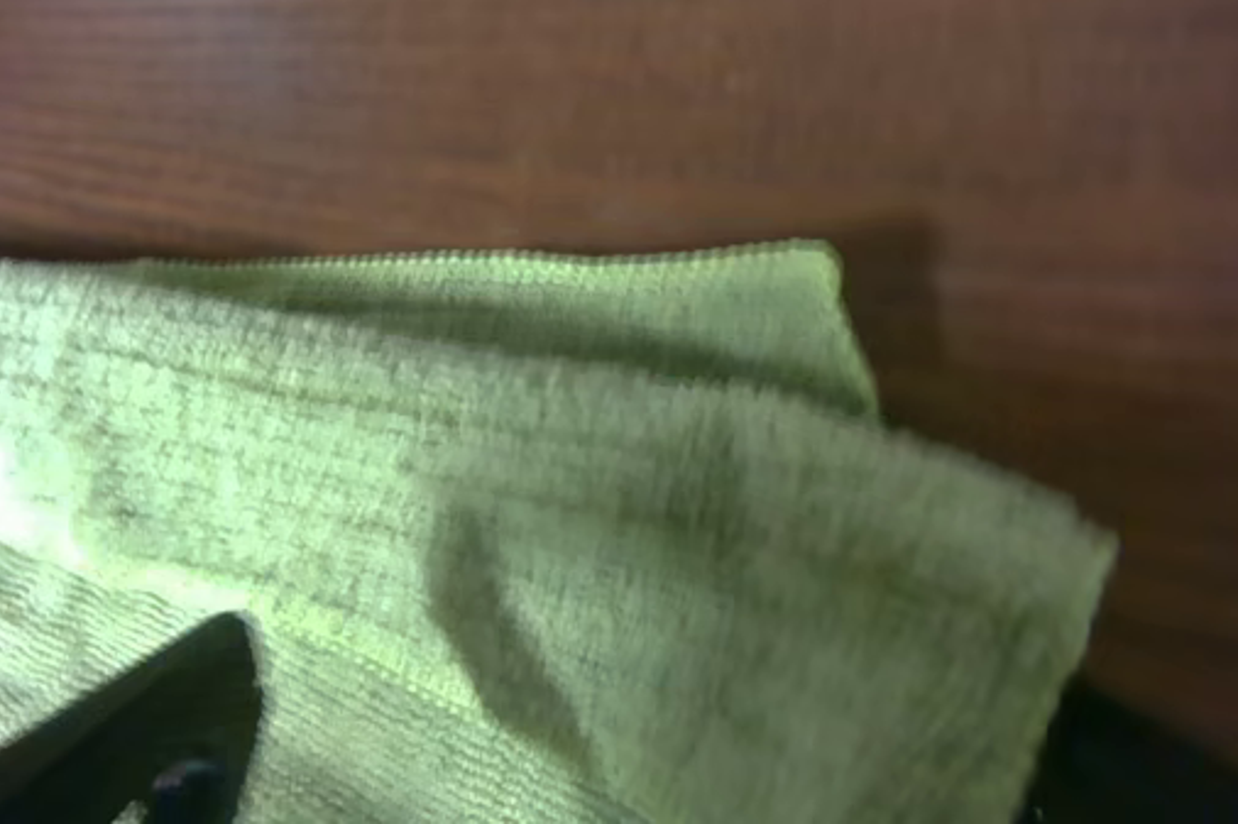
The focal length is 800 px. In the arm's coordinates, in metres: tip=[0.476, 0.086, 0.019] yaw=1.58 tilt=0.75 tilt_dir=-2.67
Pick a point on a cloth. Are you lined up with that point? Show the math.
Cloth: pixel (639, 595)
Going straight down, the gripper lands at: (589, 665)
Offset right in the image ≈ 0.007 m
Offset up in the image ≈ 0.009 m
Image right, in the arm's axes = (cos(yaw), sin(yaw)) = (cos(1.58), sin(1.58)) = (-0.009, 1.000)
Image up, in the arm's axes = (-sin(yaw), cos(yaw)) = (-1.000, -0.009)
Move = offset right * image right + offset up * image up = 0.007 * (-0.009, 1.000) + 0.009 * (-1.000, -0.009) = (-0.009, 0.007) m
Target = tip + move = (0.476, 0.086) + (-0.009, 0.007) = (0.467, 0.093) m
Length of the move = sqrt((-0.009)^2 + 0.007^2) = 0.011 m
Lined up (within 0.02 m)? 0.011 < 0.02, so yes
